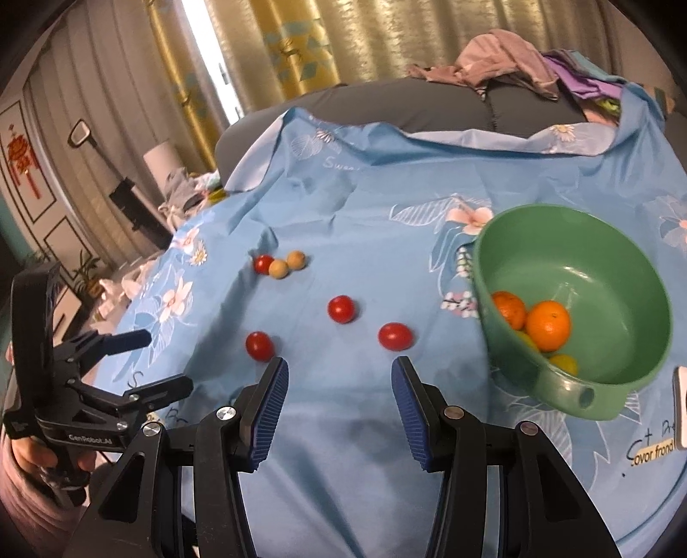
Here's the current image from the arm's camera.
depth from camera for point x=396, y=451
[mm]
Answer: About 164 millimeters.
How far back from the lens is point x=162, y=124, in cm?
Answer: About 89.8 centimeters.
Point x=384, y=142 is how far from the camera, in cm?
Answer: About 51.3 centimeters.
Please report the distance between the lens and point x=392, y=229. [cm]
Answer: About 34.9 centimeters.
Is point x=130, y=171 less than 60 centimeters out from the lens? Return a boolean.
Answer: False
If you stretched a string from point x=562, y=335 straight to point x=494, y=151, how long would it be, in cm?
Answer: About 48.4 centimeters.
